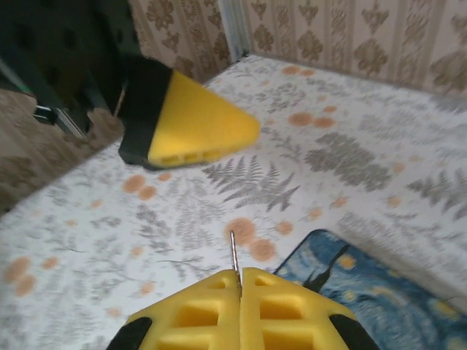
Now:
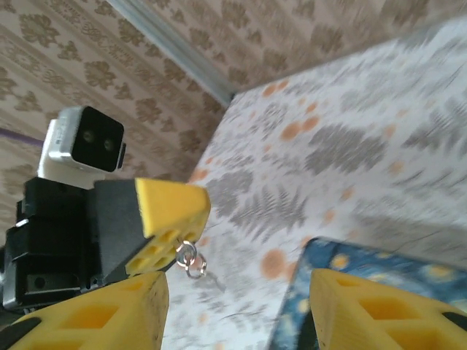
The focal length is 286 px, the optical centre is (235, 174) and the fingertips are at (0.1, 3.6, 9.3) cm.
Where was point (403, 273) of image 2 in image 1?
[411, 297]
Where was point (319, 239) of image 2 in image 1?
[328, 232]
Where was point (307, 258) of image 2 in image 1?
[308, 244]
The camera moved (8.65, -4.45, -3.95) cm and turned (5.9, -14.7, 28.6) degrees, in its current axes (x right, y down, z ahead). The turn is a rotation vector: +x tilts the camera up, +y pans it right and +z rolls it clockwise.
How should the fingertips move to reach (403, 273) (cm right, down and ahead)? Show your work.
Same point in image 1: (411, 297)
Lens distortion: small
With the camera's turn undone = (411, 297) rotated by (-5.9, 14.7, -28.6) degrees = (606, 216)
Shift in x = 606 - 403 = 203 px
Pixels from centre = 606 - 235 = 371 px
Depth = (focal length · move right - pixels from centre · move ahead) / shift = (286 · 8.65 - 371 · (-3.95)) / 203 = (2473.9 - (-1465.45)) / 203 = 3939.35 / 203 = 19.4 cm
Right of the camera ≈ 11.6 cm
Down from the camera ≈ 6.8 cm
Offset = (right, down, depth) - fingertips = (11.6, 6.8, 19.4) - (0.1, 3.6, 9.3) = (11.5, 3.2, 10.1) cm
Would the fingertips close on that exact spot? no
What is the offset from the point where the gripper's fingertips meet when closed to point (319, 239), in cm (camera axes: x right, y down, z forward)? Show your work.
Same point in image 1: (328, 232)
Lens distortion: small
With the camera's turn undone = (328, 232) rotated by (-5.9, 14.7, -28.6) degrees = (447, 192)
Shift in x = 447 - 319 = 128 px
Pixels from centre = 447 - 235 = 212 px
Depth = (focal length · move right - pixels from centre · move ahead) / shift = (286 · 8.65 - 212 · (-3.95)) / 128 = (2473.9 - (-837.4)) / 128 = 3311.3 / 128 = 25.9 cm
Right of the camera = (x - centre x) · depth / focal length = (319 - 235) · 25.9 / 286 = 7.6 cm
Down from the camera = (y - centre y) · depth / focal length = (239 - 174) · 25.9 / 286 = 5.9 cm
Offset = (right, down, depth) - fingertips = (7.6, 5.9, 25.9) - (0.1, 3.6, 9.3) = (7.5, 2.3, 16.6) cm
Would the fingertips close on that exact spot? no
